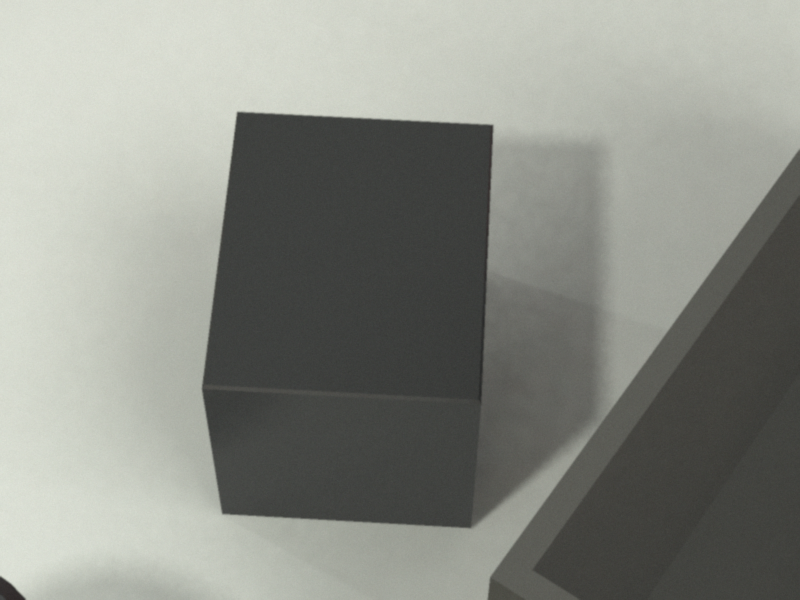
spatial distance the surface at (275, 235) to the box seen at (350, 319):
34 mm
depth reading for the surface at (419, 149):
559 mm
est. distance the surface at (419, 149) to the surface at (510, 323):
83 mm
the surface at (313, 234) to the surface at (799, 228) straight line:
141 mm
